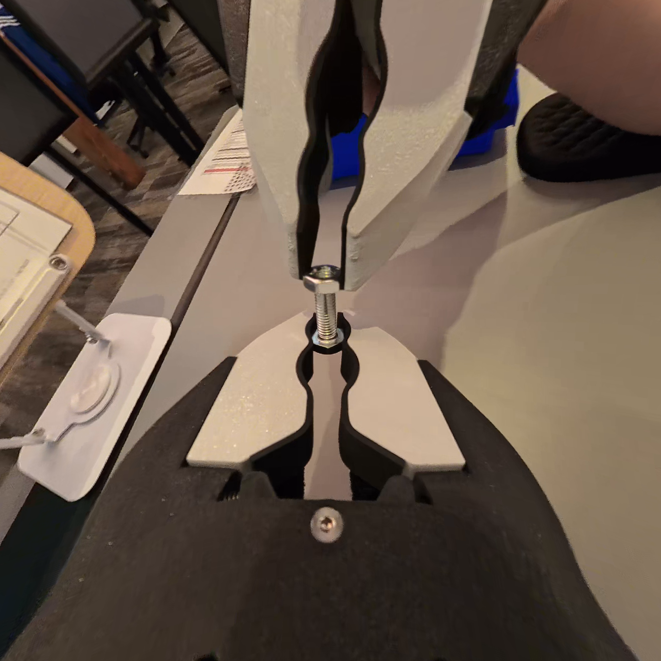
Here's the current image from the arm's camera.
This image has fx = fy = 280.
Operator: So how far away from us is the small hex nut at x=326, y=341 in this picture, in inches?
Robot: 4.4 in.
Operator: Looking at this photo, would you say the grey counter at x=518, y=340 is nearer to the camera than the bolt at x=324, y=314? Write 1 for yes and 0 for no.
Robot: 0
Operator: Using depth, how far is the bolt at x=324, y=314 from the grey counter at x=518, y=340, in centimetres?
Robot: 19.5 cm.
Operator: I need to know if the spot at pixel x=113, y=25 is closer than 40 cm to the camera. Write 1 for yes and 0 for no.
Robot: 0
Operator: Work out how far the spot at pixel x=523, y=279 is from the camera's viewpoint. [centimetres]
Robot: 24.5 cm.
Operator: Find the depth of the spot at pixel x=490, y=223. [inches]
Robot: 11.0 in.
